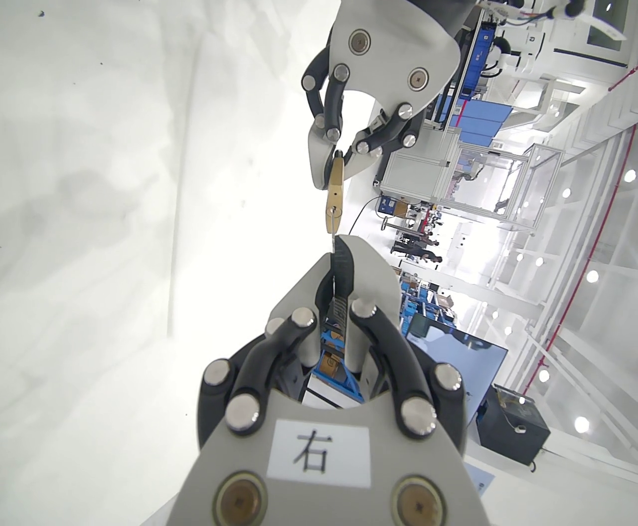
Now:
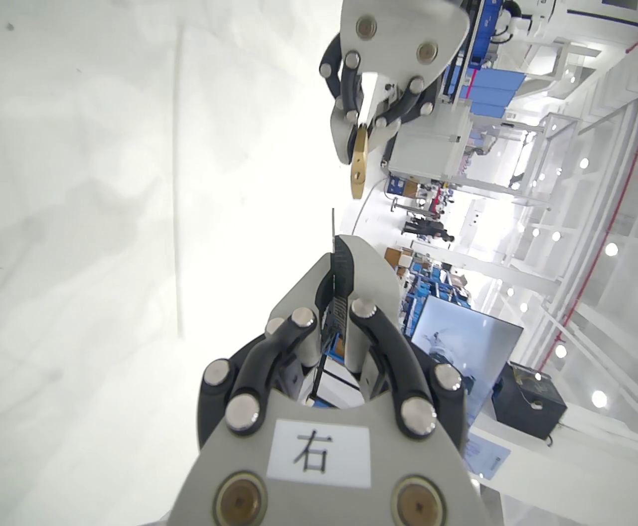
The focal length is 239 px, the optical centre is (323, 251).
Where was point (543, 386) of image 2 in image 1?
[526, 410]
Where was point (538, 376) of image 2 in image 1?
[522, 400]
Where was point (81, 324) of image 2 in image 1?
[69, 319]
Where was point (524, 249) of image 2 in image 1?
[508, 273]
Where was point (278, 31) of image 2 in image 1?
[288, 48]
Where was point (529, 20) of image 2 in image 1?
[518, 56]
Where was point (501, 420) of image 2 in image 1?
[485, 444]
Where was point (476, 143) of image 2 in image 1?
[464, 168]
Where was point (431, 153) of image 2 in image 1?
[421, 176]
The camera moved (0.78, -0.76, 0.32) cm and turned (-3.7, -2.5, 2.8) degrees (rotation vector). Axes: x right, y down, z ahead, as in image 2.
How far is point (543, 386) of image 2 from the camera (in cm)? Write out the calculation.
Match in image 1: (526, 410)
Lens distortion: too large to triangulate
Depth by eye: about 257.1 cm
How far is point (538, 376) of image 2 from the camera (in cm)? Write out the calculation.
Match in image 1: (522, 400)
Lens distortion: too large to triangulate
Depth by eye: about 271.3 cm
